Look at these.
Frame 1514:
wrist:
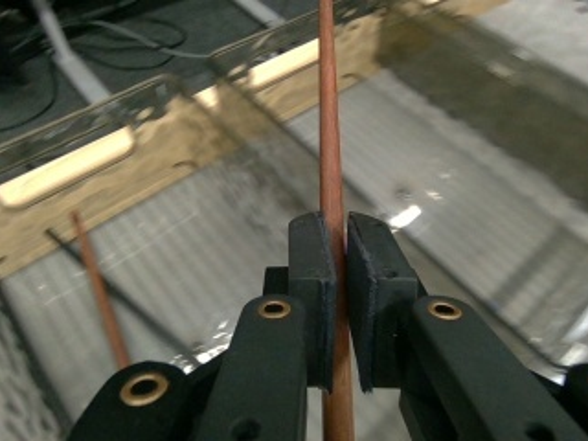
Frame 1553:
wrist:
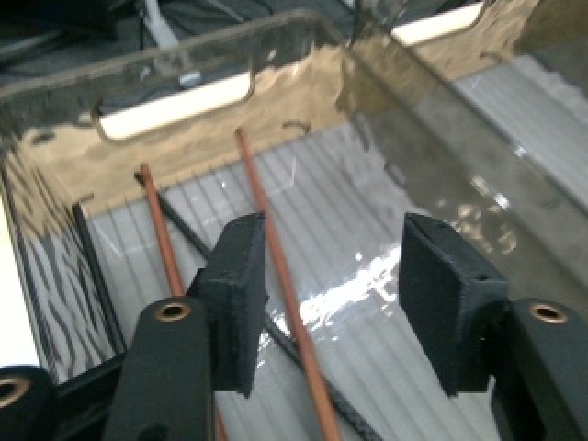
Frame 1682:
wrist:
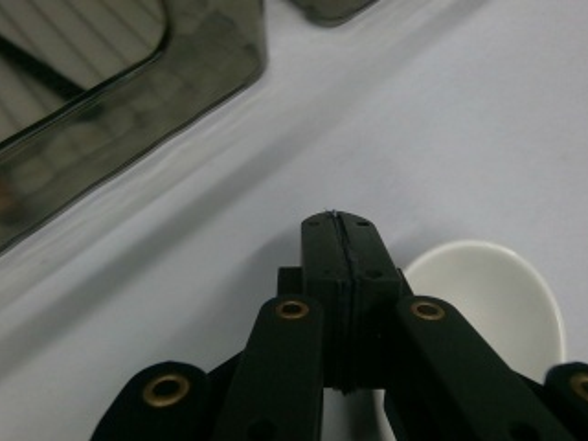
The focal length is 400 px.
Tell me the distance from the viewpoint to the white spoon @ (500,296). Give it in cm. 9.5 cm.
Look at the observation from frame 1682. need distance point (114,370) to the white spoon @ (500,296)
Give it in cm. 9.9 cm.
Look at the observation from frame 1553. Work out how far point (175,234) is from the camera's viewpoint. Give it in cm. 21.6 cm.
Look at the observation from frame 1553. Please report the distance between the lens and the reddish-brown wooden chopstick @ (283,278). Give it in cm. 20.3 cm.
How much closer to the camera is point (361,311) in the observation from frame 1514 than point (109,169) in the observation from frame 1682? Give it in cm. 4.0 cm.
